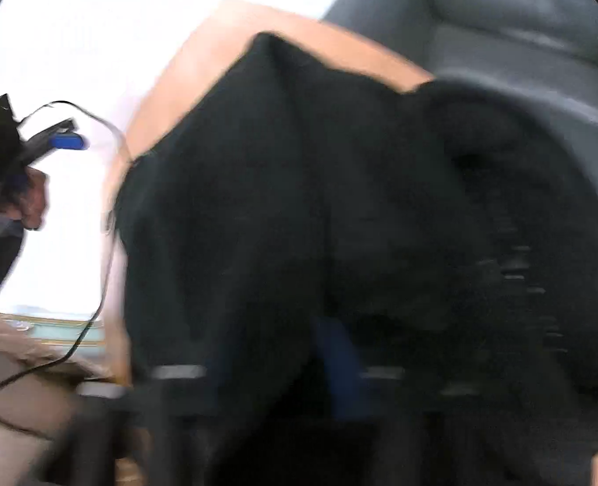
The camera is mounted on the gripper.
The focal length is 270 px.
Q1. How far from the camera would you say the point at (133,99) is?
A1. 22.3 inches

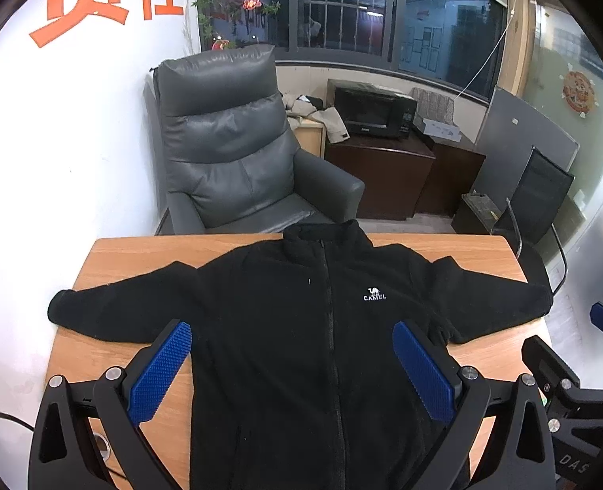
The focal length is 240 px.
Q2. How far from the camera would you say the point at (98,345) is?
A2. 13.8 inches

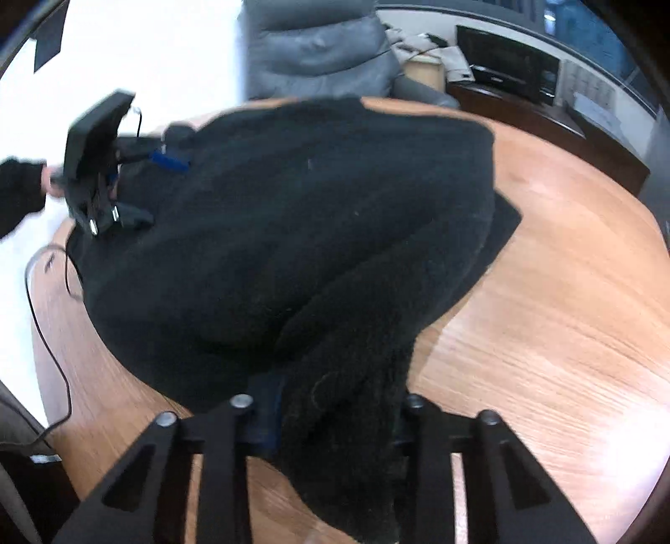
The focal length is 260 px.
Q3. How far from the camera would you say the point at (271,163) is?
A3. 9.3 inches

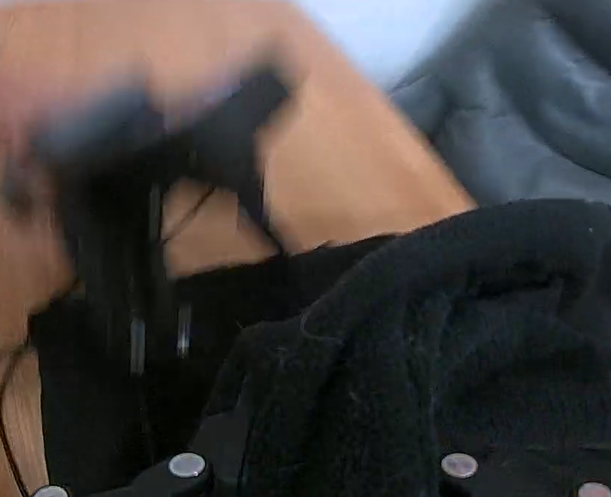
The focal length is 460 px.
Q4. How far from the camera would you say the point at (383,76) is?
A4. 43.6 inches

